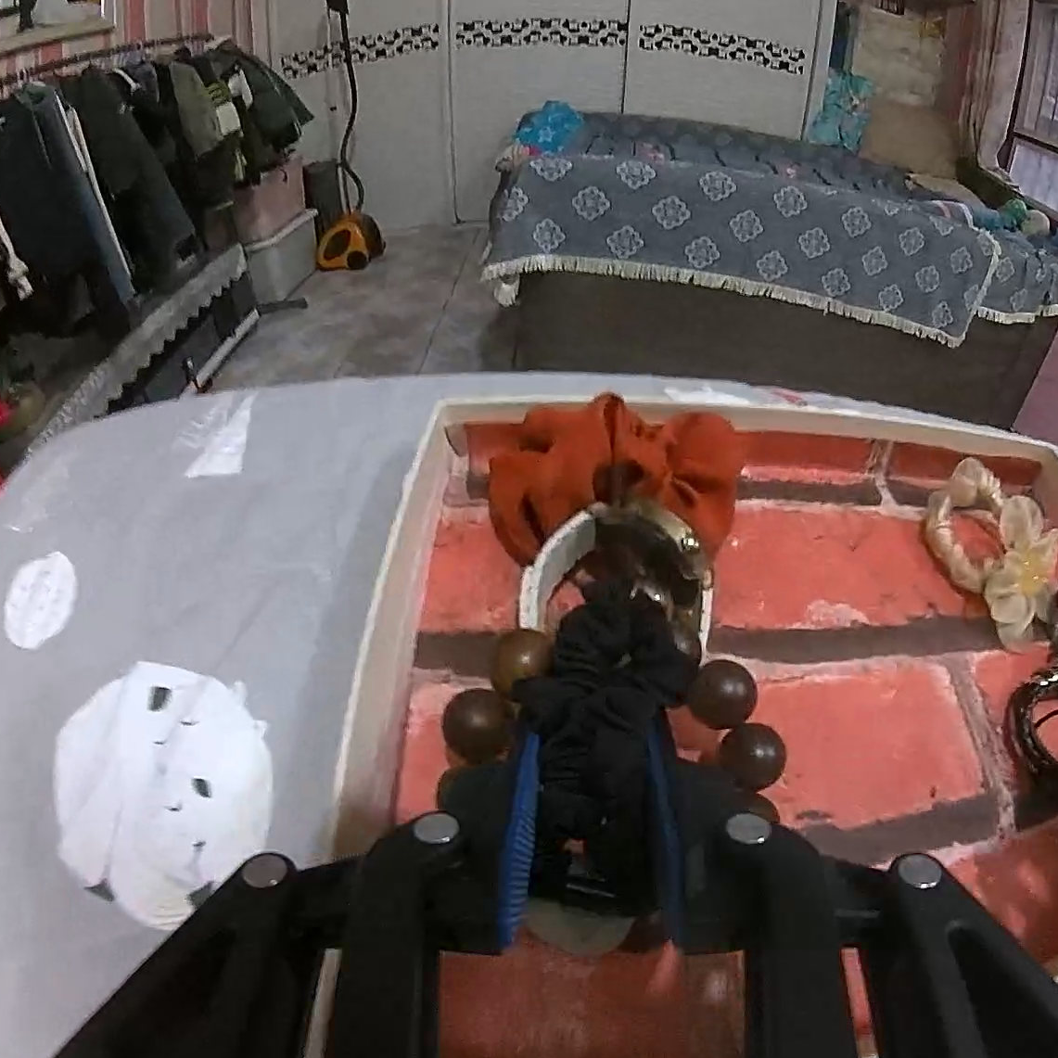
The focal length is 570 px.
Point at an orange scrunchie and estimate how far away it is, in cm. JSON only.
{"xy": [589, 454], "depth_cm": 18.7}
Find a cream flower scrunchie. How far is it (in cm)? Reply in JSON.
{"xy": [1016, 588], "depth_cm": 19.1}
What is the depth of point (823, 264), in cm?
116.4
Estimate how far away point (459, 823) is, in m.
0.078
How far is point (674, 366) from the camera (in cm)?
141.2
